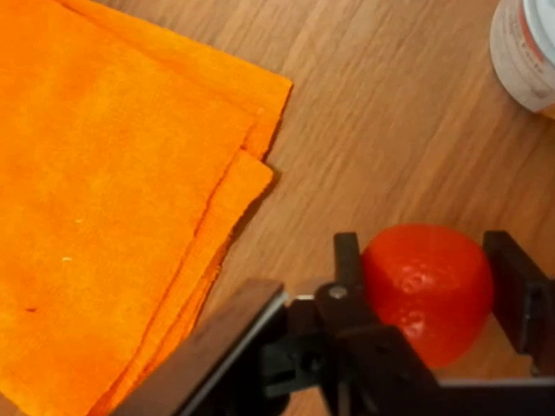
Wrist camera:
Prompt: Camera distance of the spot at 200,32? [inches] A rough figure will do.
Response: 9

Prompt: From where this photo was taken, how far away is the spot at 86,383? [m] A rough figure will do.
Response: 0.22

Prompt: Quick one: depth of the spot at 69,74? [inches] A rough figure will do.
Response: 9

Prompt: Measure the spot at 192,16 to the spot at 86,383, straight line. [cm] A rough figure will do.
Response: 16

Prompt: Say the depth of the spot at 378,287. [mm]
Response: 155

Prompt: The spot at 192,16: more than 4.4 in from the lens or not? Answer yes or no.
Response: Yes

